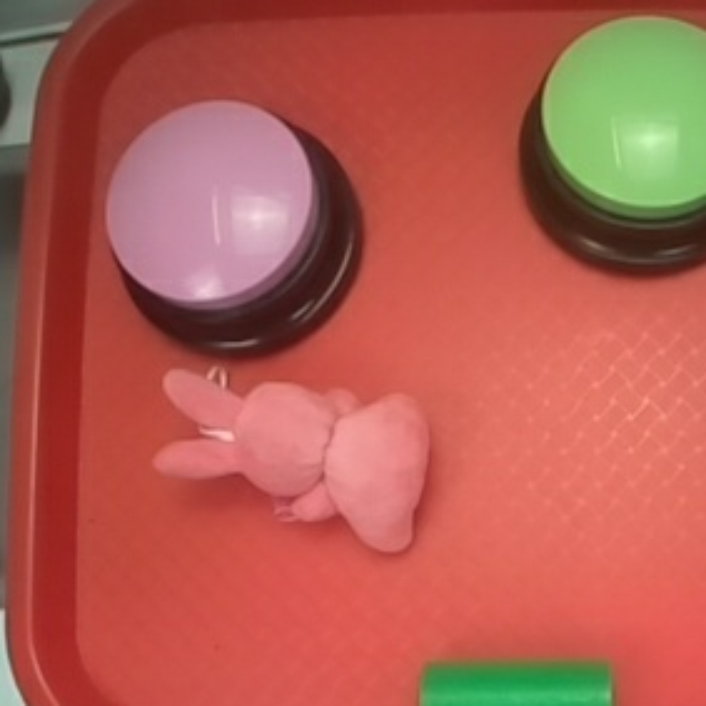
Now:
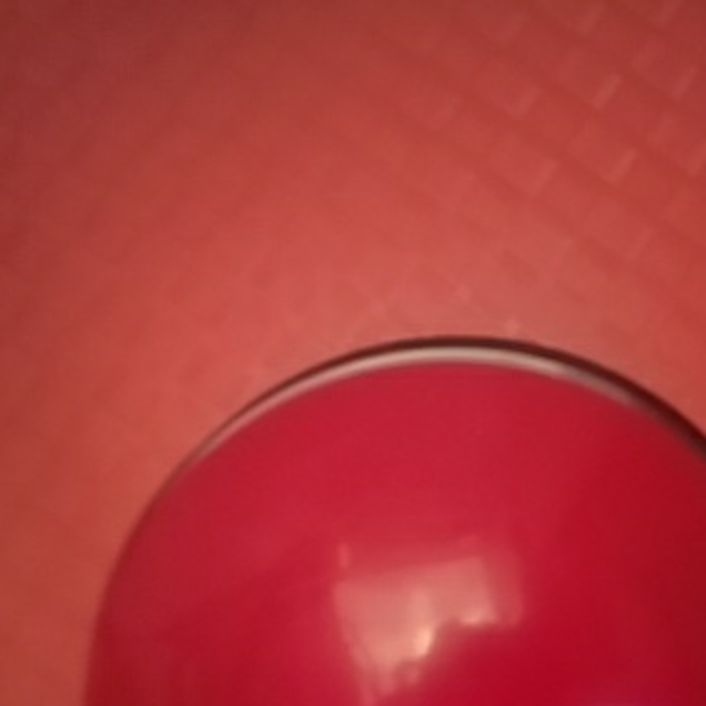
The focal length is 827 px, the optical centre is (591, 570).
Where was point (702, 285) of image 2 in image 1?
out of view
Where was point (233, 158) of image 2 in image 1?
out of view
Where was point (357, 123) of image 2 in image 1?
out of view
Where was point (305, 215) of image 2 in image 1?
out of view
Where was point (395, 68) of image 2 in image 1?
out of view
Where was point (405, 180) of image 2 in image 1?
out of view
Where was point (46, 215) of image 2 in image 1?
out of view
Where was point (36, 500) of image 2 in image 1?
out of view
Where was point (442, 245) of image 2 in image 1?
out of view
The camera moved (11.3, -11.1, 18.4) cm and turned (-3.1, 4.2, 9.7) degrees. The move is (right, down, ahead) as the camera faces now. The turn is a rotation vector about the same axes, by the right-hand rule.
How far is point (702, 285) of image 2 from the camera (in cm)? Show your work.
In image 1: out of view, so can't triangulate
Depth ≈ 11.6 cm
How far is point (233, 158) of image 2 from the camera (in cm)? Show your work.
In image 1: out of view, so can't triangulate
Depth ≈ 11.1 cm
